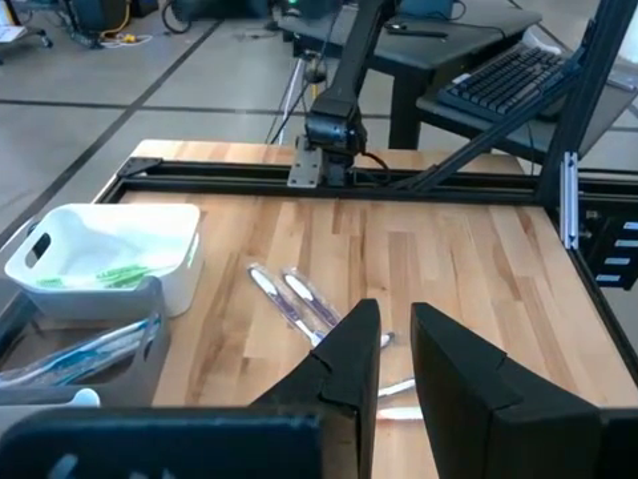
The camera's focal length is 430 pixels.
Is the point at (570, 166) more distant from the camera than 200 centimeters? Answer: Nope
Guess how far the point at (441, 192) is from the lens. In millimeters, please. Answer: 724 millimeters
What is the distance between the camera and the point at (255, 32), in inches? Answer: 168.6 inches
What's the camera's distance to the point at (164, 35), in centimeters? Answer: 416.4 centimeters
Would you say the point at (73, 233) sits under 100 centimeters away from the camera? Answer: Yep
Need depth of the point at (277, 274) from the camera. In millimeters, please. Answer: 604 millimeters
